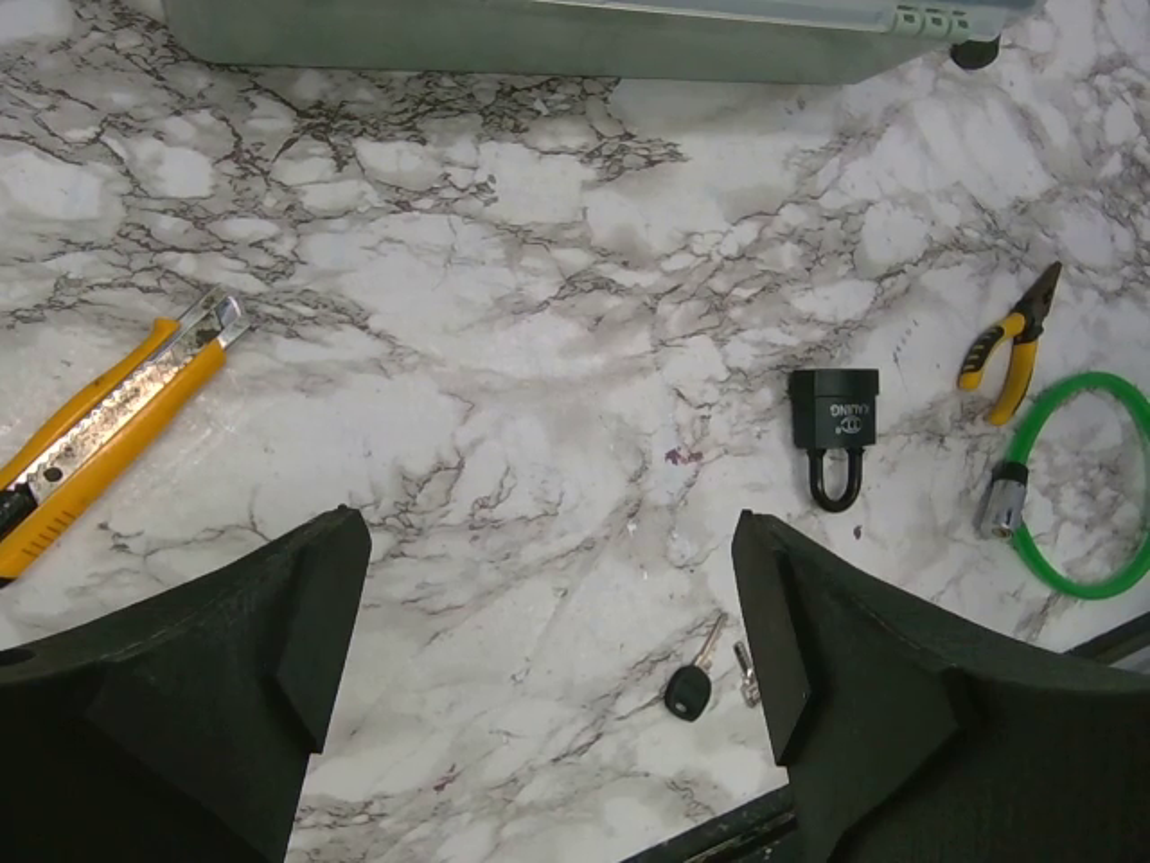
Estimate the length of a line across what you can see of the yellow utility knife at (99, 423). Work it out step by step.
True size ≈ 3.1 cm
Opposite edges: (73, 398), (136, 459)
Apparent size = √((136 − 73)² + (459 − 398)²) = 88 px
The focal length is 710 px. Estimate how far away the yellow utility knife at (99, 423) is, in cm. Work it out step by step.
Distance from the camera = focal length × true size / apparent size = 710 × 3.1 / 88 = 25.0 cm
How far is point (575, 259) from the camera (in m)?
0.37
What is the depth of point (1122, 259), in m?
0.61
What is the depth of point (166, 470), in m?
0.28
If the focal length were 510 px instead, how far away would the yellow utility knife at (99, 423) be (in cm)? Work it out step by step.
Distance from the camera = focal length × true size / apparent size = 510 × 3.1 / 88 = 18.0 cm
